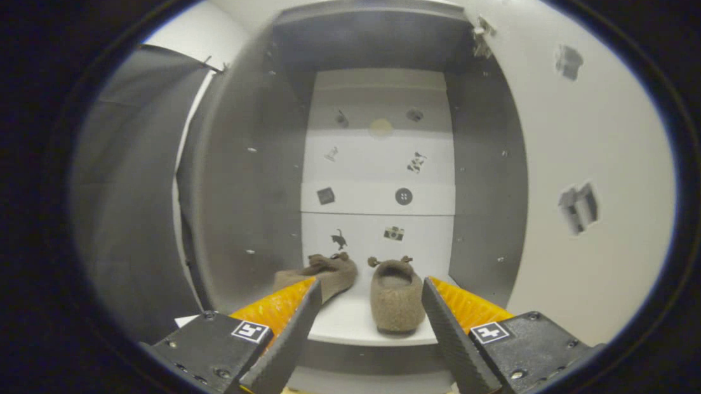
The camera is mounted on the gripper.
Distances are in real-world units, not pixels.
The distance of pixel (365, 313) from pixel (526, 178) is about 30.6 centimetres.
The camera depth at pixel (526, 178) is 16.3 centimetres.
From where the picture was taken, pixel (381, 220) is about 43.4 centimetres away.
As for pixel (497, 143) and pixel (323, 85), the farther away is pixel (323, 85).
